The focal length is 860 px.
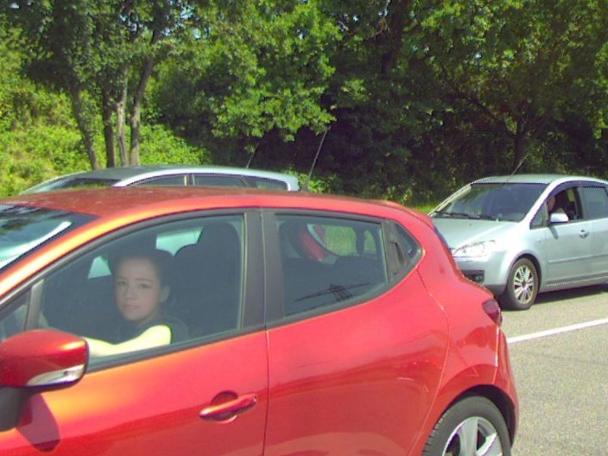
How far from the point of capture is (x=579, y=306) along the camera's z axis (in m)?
10.2

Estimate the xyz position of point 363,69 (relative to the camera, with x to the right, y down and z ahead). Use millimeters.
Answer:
(1888, -4974, 27690)

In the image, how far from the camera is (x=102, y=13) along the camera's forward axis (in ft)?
39.4

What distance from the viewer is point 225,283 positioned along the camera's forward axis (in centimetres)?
438

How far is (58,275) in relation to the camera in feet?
12.8

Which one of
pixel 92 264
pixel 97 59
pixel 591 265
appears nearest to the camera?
pixel 92 264

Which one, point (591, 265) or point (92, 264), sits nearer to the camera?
point (92, 264)

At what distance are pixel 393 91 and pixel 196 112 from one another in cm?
689

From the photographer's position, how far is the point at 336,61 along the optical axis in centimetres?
2834

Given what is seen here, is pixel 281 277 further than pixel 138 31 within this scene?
No

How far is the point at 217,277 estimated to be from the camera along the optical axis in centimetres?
444

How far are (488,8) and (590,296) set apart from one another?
53.8 ft

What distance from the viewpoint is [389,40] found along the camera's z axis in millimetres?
28186

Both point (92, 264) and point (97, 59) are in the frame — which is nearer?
point (92, 264)

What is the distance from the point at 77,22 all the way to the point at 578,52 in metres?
16.4

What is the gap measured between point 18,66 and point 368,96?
16.5m

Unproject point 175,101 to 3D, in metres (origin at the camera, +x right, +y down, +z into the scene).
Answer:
(-4.16, -3.93, 27.29)

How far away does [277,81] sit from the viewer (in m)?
25.0

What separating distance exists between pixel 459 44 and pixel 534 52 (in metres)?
5.00

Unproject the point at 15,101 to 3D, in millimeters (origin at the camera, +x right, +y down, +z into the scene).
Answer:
(-8094, -3417, 23472)

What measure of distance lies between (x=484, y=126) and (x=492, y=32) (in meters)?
15.5

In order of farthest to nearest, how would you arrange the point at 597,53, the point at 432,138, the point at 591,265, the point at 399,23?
the point at 432,138, the point at 399,23, the point at 597,53, the point at 591,265

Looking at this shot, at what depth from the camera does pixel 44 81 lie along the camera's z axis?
12.3 metres
